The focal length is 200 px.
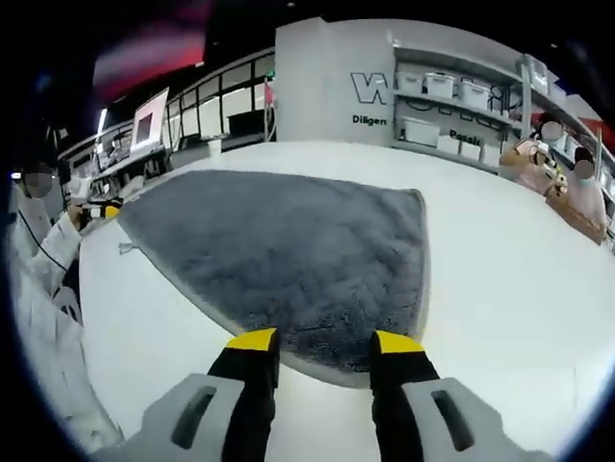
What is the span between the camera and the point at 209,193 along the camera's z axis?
35.5 centimetres

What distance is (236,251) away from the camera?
0.19m

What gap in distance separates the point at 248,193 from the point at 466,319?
352mm

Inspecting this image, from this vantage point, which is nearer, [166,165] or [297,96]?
[166,165]

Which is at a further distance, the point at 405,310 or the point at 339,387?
the point at 405,310

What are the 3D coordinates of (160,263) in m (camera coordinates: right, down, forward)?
(-0.174, 0.025, 0.175)

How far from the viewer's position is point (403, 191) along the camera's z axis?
338 mm

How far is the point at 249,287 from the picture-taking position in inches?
5.98

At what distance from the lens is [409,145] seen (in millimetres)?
1841

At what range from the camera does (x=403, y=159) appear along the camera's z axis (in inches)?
26.19

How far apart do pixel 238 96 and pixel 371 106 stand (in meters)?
2.99

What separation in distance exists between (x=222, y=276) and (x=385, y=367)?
0.15m

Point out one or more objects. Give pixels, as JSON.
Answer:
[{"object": "white table", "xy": [519, 289]}]

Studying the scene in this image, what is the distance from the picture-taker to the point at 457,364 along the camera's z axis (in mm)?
89

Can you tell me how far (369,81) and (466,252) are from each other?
2795 millimetres

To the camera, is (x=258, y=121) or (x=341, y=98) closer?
(x=341, y=98)

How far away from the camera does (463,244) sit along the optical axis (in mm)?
201

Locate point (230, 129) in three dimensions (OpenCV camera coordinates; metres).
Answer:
(-1.846, -2.328, 3.521)
